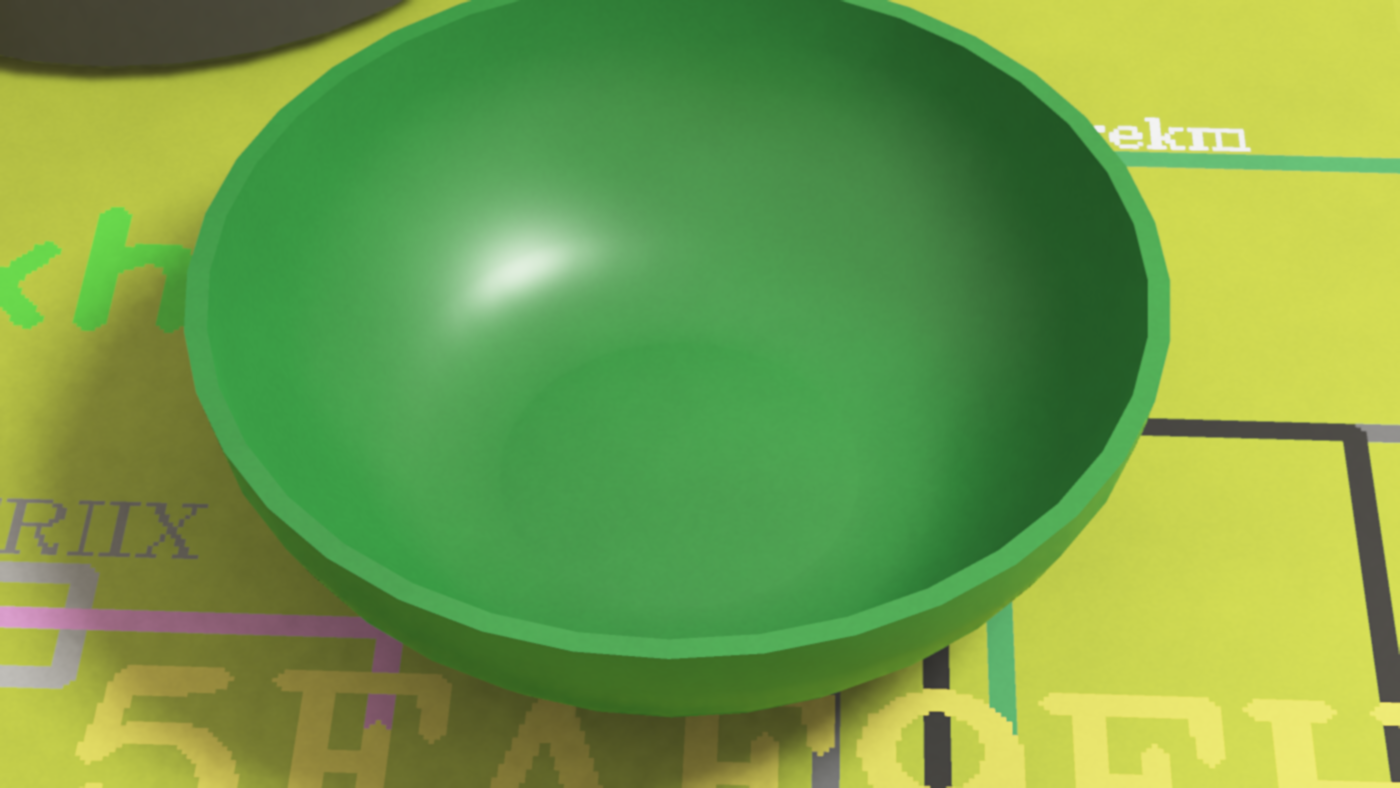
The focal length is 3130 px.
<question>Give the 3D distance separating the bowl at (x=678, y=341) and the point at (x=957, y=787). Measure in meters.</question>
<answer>0.087</answer>
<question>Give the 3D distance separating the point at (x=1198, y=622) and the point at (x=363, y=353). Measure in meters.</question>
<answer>0.124</answer>
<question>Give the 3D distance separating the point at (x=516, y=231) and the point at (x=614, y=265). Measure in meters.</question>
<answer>0.016</answer>
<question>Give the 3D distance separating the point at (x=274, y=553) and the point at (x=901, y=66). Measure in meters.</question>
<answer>0.116</answer>
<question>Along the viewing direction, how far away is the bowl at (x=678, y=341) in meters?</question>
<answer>0.466</answer>
